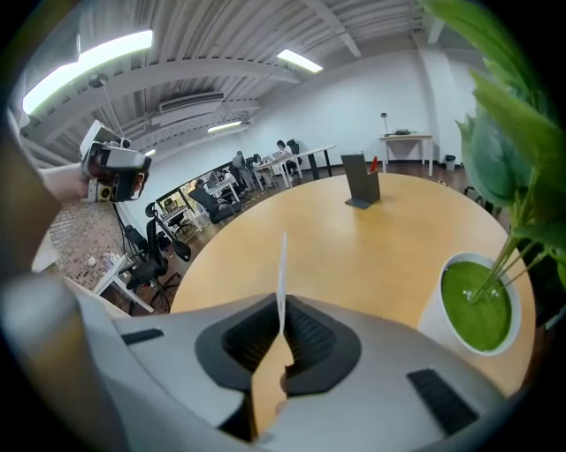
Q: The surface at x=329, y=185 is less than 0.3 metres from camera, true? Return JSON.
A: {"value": false}
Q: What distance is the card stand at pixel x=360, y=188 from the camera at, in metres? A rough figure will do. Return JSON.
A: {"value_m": 0.4}
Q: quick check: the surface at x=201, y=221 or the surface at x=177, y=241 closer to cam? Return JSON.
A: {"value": "surface at x=177, y=241"}
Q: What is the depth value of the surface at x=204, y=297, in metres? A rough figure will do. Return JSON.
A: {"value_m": 0.3}
